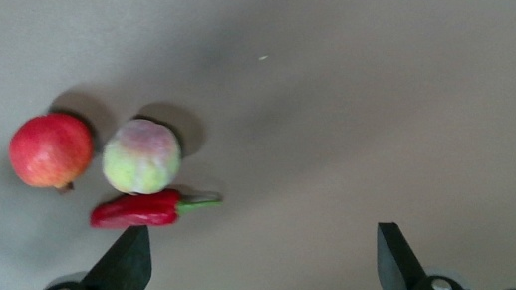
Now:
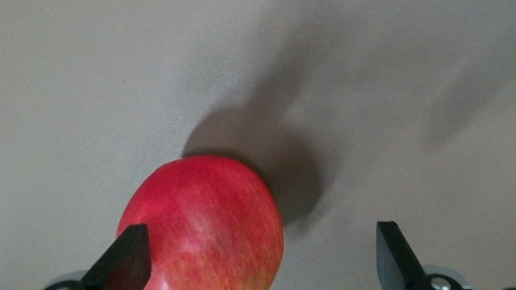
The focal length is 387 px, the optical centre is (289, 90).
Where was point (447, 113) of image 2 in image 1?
[170, 113]
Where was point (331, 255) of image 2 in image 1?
hidden
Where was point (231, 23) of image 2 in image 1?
[75, 54]
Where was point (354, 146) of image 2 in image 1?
[130, 117]
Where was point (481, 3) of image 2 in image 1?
[184, 76]
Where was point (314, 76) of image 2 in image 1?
[113, 85]
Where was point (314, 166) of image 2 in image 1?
[112, 121]
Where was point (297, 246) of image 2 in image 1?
[103, 151]
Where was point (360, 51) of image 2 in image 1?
[134, 81]
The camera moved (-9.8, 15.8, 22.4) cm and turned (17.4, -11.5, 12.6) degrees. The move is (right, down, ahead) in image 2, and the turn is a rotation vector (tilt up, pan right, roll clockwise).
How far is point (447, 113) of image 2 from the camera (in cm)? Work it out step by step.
Same point in image 1: (170, 113)
Lens distortion: small
Without the rotation = (170, 113) rotated by (-17.4, 11.5, -12.6) degrees = (267, 252)
Disparity in x = 267 - 447 = -180 px
Pixels from centre = 267 - 289 = -22 px
Depth = (focal length * move right - pixels from centre * move ahead) / disparity = (387 * (-9.8) - (-22) * 22.4) / (-180) = (-3792.6 - (-492.8)) / (-180) = -3299.8 / (-180) = 18.3 cm
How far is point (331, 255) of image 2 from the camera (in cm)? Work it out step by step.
Same point in image 1: hidden, so can't triangulate
Depth by eye ≈ 21.1 cm
